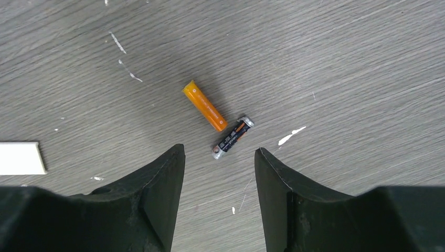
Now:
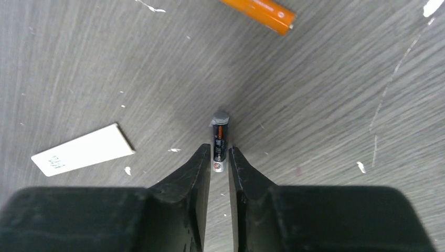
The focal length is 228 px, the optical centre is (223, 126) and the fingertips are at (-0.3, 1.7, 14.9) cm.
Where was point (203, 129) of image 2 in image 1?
[136, 168]
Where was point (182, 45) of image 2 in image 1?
[146, 107]
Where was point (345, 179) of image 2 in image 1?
[222, 216]
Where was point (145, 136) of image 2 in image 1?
[68, 161]
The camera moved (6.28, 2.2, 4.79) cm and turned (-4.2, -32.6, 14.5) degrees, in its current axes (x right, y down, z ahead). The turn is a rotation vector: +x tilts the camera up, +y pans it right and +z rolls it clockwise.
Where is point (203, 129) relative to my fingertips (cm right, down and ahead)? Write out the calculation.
Same point in image 1: (136, 168)
Lens distortion: small
With the camera's turn undone = (136, 168) rotated by (4.2, 32.6, -14.5) degrees = (280, 153)
Shift in x = 280 - 203 = 77 px
Pixels from centre = 280 - 223 = 57 px
Depth = (focal length · move right - pixels from centre · move ahead) / shift = (228 · 6.28 - 57 · 4.79) / 77 = (1431.84 - 273.03) / 77 = 1158.81 / 77 = 15.0 cm
Right of the camera = (x - centre x) · depth / focal length = (203 - 223) · 15.0 / 228 = -1.3 cm
Down from the camera = (y - centre y) · depth / focal length = (129 - 126) · 15.0 / 228 = 0.2 cm
From the fingertips = (right, down, depth) - fingertips = (-1.3, 0.2, 15.0) - (-0.3, 1.7, 14.9) = (-1.0, -1.5, 0.1) cm
Between the fingers? maybe
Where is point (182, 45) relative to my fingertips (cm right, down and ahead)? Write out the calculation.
Same point in image 1: (146, 107)
Lens distortion: small
With the camera's turn undone = (146, 107) rotated by (4.2, 32.6, -14.5) degrees = (274, 94)
Shift in x = 274 - 182 = 92 px
Pixels from centre = 274 - 223 = 51 px
Depth = (focal length · move right - pixels from centre · move ahead) / shift = (228 · 6.28 - 51 · 4.79) / 92 = (1431.84 - 244.29) / 92 = 1187.55 / 92 = 12.9 cm
Right of the camera = (x - centre x) · depth / focal length = (182 - 223) · 12.9 / 228 = -2.3 cm
Down from the camera = (y - centre y) · depth / focal length = (45 - 126) · 12.9 / 228 = -4.6 cm
From the fingertips = (right, down, depth) - fingertips = (-2.3, -4.6, 12.9) - (-0.3, 1.7, 14.9) = (-2.0, -6.3, -2.0) cm
Between the fingers? no
